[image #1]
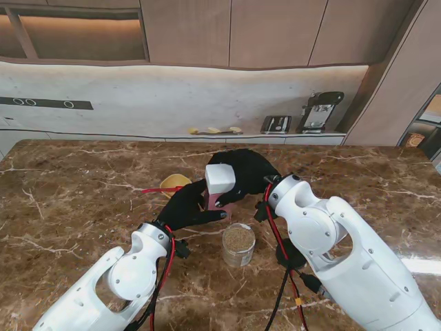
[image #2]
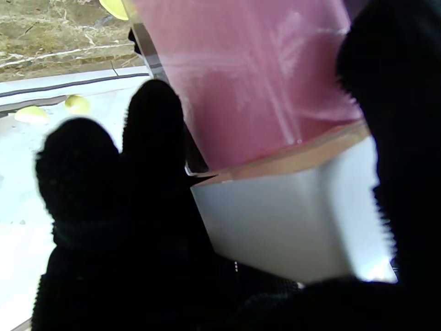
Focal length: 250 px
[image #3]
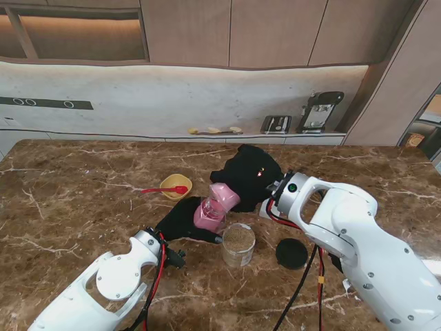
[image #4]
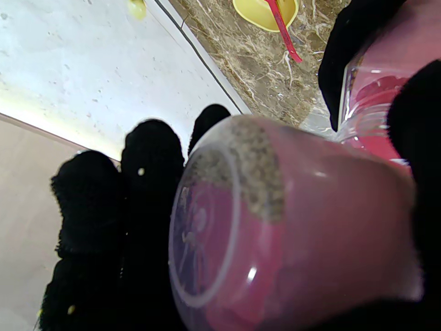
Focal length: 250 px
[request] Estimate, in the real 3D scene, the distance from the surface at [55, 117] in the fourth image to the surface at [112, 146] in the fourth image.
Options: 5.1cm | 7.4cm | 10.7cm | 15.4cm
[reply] 10.7cm
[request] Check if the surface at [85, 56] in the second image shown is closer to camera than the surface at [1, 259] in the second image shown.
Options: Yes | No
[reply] No
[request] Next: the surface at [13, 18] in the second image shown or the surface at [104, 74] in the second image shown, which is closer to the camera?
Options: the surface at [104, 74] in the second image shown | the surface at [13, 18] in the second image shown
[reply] the surface at [13, 18] in the second image shown
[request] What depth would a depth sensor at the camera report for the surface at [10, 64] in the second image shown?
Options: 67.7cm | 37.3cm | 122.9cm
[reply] 37.3cm
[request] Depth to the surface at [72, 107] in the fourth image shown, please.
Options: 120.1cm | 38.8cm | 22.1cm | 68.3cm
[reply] 38.8cm
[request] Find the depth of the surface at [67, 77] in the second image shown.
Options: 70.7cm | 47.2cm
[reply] 47.2cm
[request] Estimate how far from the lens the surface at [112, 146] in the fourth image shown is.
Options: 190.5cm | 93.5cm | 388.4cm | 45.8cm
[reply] 45.8cm
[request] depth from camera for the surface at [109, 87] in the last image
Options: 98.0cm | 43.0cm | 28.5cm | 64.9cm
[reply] 43.0cm
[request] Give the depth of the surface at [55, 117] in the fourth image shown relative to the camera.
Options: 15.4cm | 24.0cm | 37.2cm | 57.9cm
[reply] 37.2cm
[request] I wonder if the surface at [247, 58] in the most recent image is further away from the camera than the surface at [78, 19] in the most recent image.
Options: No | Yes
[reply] Yes
